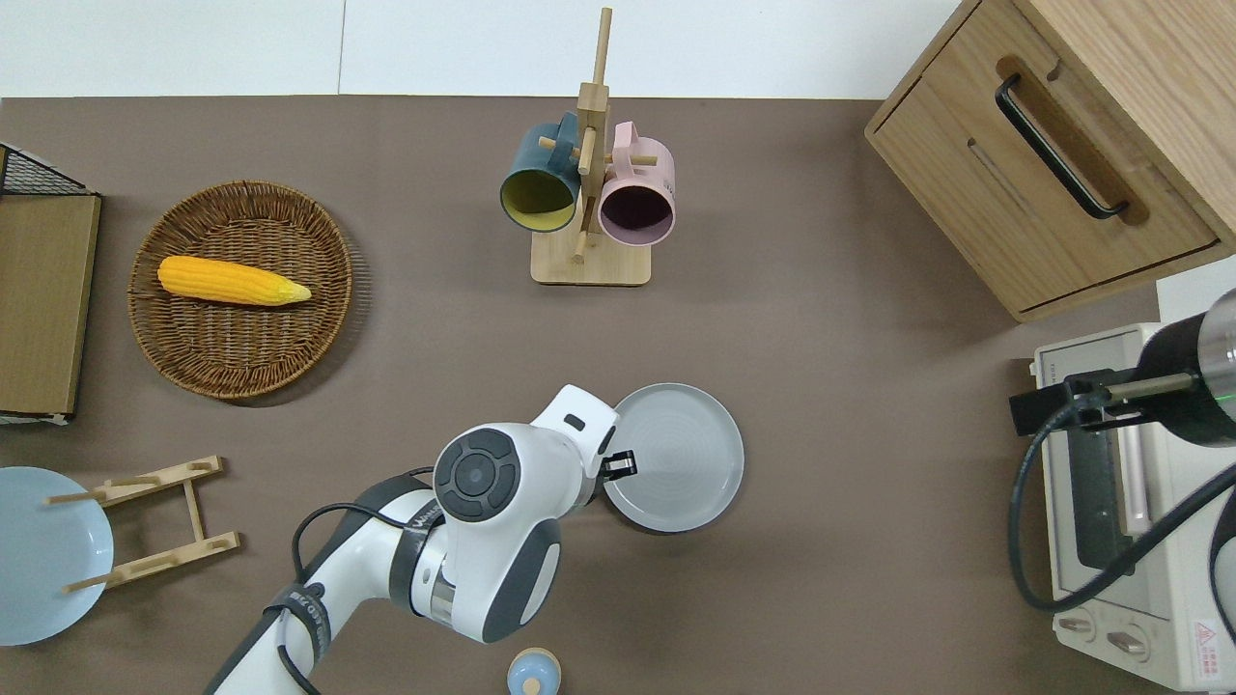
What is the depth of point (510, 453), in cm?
50.5
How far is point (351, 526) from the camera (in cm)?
54.9
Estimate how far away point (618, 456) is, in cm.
75.6
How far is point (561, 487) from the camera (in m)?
0.56
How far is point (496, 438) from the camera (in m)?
0.51
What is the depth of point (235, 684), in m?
0.42
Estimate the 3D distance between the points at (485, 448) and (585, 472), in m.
0.14
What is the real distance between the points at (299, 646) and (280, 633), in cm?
1.7
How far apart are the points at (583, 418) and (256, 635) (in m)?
0.31
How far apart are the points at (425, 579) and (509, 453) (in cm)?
12.8
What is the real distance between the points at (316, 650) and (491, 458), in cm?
19.0
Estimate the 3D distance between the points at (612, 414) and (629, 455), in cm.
11.8
